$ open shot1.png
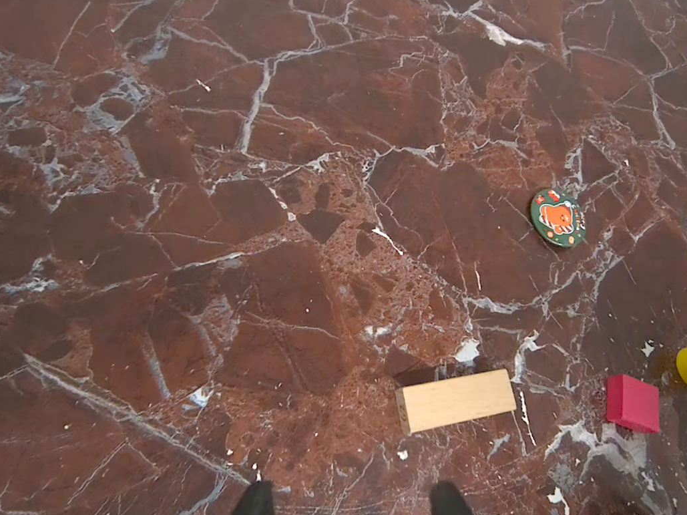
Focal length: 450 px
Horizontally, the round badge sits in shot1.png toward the right.
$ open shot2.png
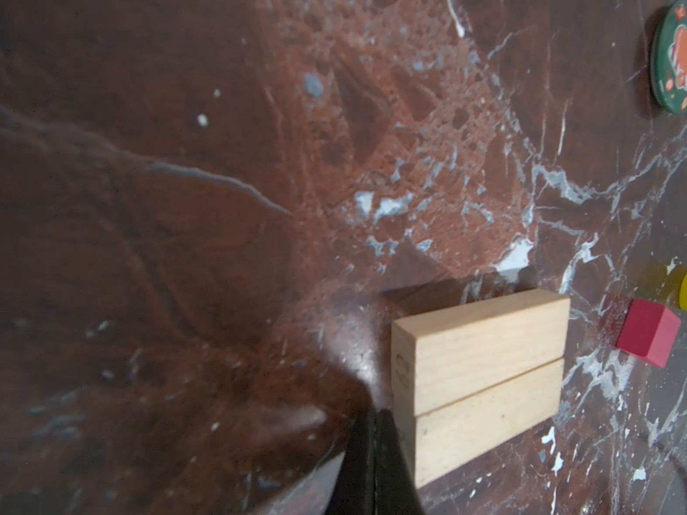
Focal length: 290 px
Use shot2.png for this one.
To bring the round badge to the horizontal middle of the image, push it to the left.
